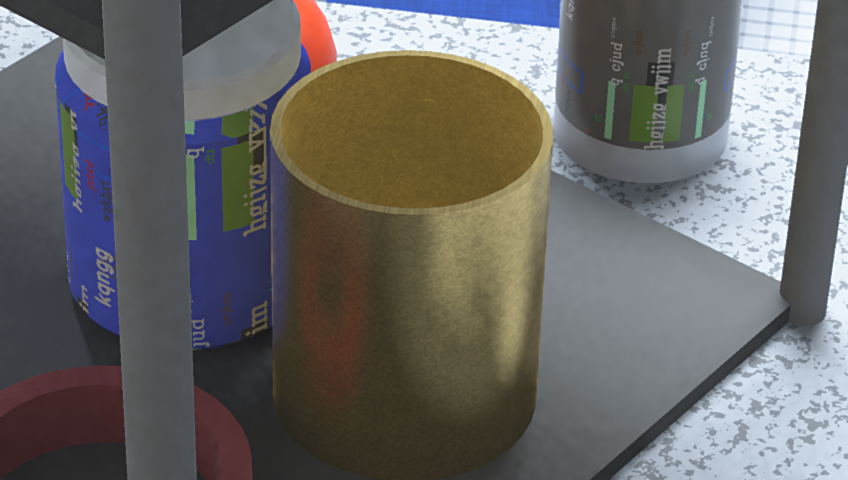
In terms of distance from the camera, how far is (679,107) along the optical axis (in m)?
1.00

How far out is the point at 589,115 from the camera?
3.323 feet

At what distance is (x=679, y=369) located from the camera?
0.93 metres

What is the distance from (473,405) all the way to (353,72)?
0.11 m

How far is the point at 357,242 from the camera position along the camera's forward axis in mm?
827

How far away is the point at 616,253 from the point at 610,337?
46mm

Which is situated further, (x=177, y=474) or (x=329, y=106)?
(x=329, y=106)

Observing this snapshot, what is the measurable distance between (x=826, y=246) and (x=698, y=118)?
3.61 inches

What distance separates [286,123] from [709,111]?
0.21 metres

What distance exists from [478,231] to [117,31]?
0.812ft

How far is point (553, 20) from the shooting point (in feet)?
7.28

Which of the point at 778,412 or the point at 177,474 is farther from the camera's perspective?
the point at 778,412

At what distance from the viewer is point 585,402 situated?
91.3 cm

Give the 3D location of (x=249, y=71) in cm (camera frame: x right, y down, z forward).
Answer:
(-5.4, -5.2, 86.9)

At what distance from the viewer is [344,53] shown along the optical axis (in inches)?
42.65

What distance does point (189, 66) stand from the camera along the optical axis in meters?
0.87

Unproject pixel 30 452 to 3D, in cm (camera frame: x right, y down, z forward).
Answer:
(-12.3, 6.7, 88.3)

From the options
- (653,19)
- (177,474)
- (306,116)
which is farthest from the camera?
(653,19)

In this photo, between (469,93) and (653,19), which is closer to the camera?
(469,93)

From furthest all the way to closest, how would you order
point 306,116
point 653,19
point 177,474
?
point 653,19 > point 306,116 > point 177,474

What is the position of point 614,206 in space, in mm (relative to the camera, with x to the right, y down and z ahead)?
(67, -12, 997)

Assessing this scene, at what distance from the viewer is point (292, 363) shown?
2.875 ft

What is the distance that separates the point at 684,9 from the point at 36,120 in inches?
9.48
